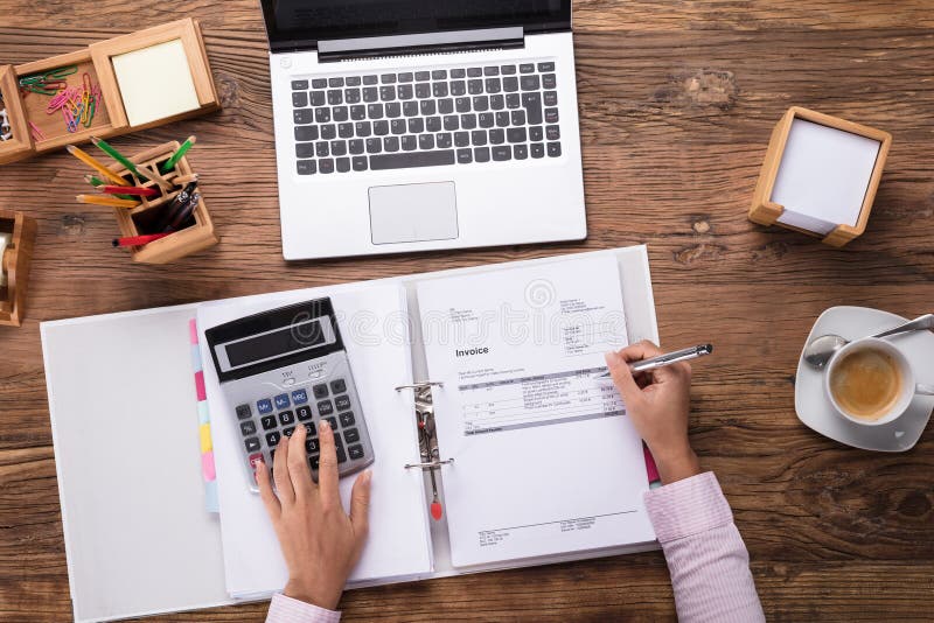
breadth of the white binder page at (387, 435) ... 0.21 m
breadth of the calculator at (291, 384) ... 0.13 m
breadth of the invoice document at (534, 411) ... 0.19 m
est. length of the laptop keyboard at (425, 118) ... 0.27 m
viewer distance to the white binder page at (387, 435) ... 1.09 m
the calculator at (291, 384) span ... 0.19 m
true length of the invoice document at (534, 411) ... 0.29 m
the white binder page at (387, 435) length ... 0.31 m
